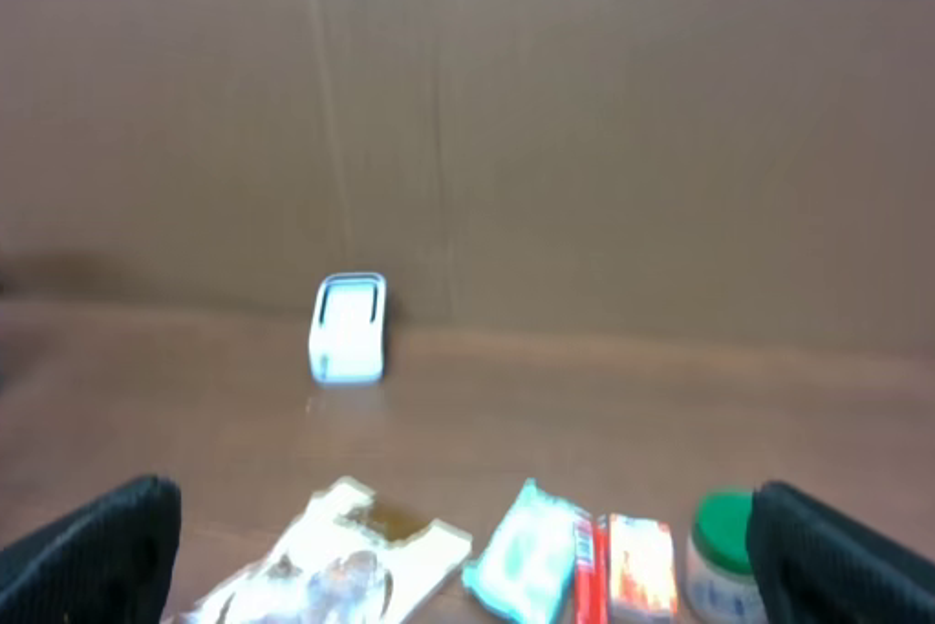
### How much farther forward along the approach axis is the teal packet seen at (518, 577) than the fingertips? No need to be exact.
I'd say 0.27m.

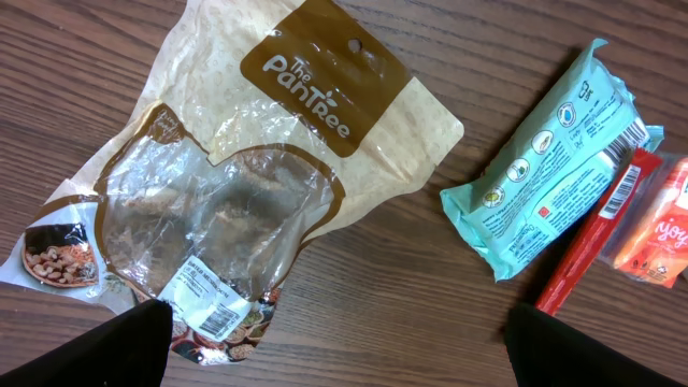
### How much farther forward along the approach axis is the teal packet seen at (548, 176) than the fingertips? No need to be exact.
I'd say 0.11m.

